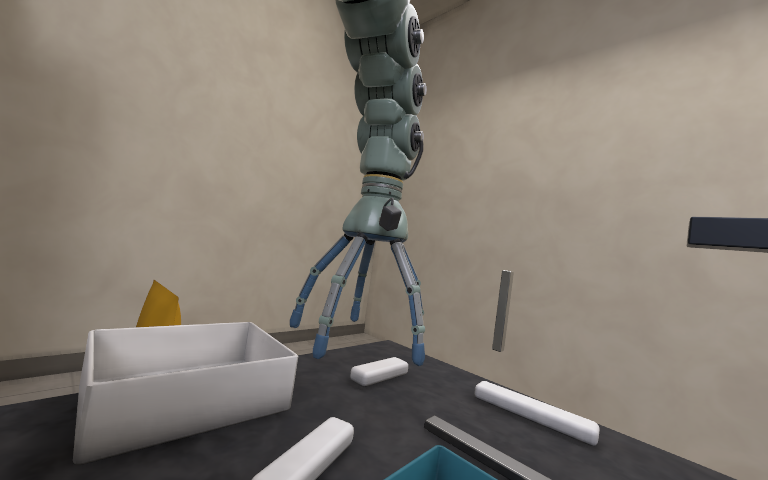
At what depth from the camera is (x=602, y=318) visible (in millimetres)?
2332

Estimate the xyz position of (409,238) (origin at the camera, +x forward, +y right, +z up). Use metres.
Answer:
(3.657, 0.299, 0.018)

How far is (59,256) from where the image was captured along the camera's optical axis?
6.425ft

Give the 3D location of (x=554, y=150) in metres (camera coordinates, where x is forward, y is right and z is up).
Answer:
(2.704, 1.479, 0.777)

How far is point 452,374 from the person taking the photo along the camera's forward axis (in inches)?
30.86

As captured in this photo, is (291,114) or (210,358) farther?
(291,114)

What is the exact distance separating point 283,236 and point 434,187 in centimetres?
171.1

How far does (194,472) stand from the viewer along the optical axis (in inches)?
14.09

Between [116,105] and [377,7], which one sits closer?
[377,7]

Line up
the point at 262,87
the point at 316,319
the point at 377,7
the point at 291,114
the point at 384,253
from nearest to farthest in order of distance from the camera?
the point at 377,7, the point at 262,87, the point at 291,114, the point at 316,319, the point at 384,253

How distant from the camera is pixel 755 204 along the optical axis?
1895 millimetres

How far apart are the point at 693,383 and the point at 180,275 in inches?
143.69

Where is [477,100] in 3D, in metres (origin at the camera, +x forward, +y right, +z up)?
(3.274, 0.982, 1.466)

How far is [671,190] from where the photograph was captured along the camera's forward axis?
2.160 m

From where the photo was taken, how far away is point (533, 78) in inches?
114.34

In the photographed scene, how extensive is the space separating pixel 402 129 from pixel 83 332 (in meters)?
2.716

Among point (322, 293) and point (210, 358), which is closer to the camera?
point (210, 358)

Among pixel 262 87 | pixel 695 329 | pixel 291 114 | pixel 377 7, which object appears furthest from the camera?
pixel 291 114

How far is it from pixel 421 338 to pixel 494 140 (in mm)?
3111

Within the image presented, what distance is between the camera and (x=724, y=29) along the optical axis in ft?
6.828

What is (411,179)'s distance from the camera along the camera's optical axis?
3.747 m

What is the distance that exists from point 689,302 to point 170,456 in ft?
9.187

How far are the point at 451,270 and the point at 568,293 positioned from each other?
1.077m
